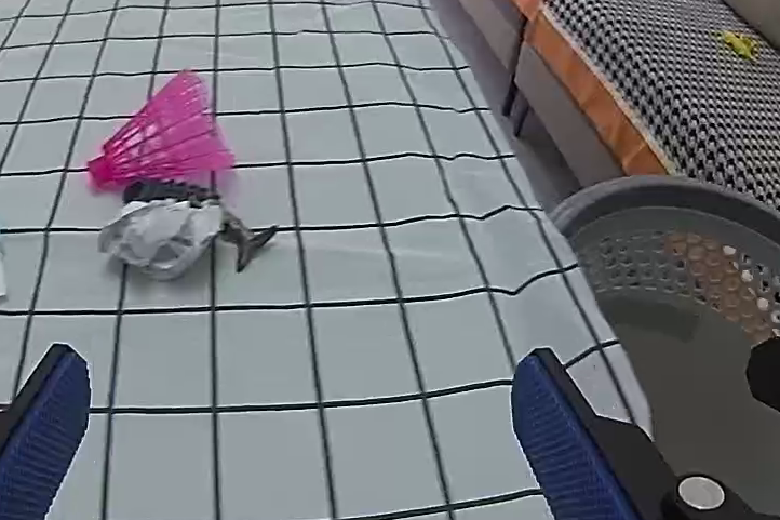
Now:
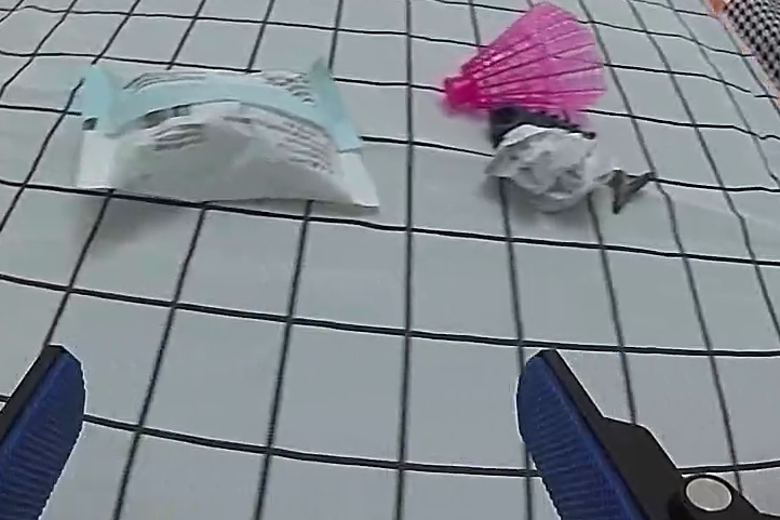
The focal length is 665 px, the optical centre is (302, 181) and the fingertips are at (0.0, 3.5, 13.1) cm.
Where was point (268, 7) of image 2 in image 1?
out of view
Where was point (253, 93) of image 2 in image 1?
out of view
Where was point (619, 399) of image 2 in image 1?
[206, 461]
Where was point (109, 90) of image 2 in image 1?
out of view
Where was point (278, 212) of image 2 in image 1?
out of view
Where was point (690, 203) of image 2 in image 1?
[331, 248]
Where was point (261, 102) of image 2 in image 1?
out of view
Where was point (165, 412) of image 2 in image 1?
out of view
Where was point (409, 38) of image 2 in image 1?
[81, 120]
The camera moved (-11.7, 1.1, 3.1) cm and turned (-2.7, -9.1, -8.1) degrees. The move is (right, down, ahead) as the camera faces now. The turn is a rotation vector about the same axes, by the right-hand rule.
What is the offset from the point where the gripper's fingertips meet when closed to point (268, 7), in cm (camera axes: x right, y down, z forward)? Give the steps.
Match in image 1: out of view, so can't triangulate
Estimated depth ≈ 36.5 cm
Right of the camera ≈ -1.9 cm
Down from the camera ≈ -9.8 cm
Offset = (right, down, depth) - fingertips = (-1.9, -9.8, 36.5) - (0.0, 3.5, 13.1) = (-1.9, -13.3, 23.4) cm
Between the fingers? no
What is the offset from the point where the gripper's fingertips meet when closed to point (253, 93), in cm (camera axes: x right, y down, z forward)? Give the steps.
Match in image 1: out of view, so can't triangulate
Estimated depth ≈ 24.6 cm
Right of the camera = (x - centre x) × depth / focal length = (253 - 302) × 24.6 / 665 = -1.8 cm
Down from the camera = (y - centre y) × depth / focal length = (93 - 181) × 24.6 / 665 = -3.3 cm
Offset = (right, down, depth) - fingertips = (-1.8, -3.3, 24.6) - (0.0, 3.5, 13.1) = (-1.8, -6.8, 11.5) cm
Between the fingers? no
